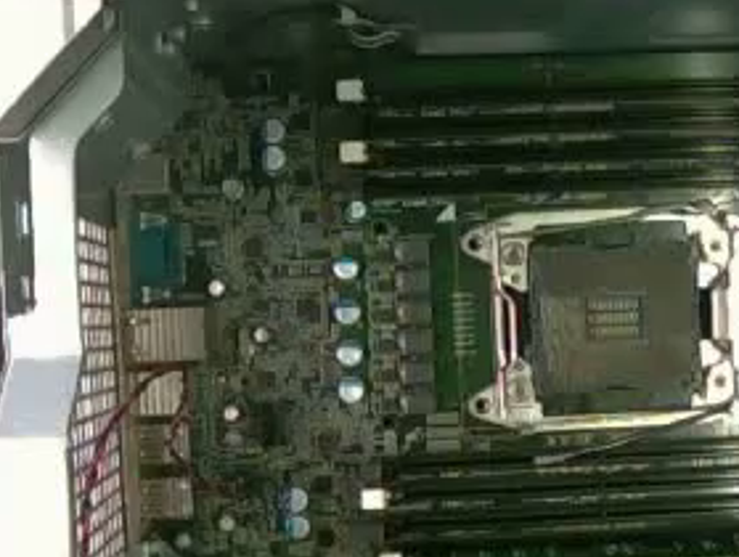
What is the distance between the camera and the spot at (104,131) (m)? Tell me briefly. Depth: 0.26m.
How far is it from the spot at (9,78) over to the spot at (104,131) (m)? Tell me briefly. Just about 0.05m.
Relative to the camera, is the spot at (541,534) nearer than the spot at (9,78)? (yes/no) no
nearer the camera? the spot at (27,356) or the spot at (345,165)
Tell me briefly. The spot at (27,356) sits closer.
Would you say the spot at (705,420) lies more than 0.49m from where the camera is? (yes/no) no
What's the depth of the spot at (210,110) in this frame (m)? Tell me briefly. Roughly 0.36m.
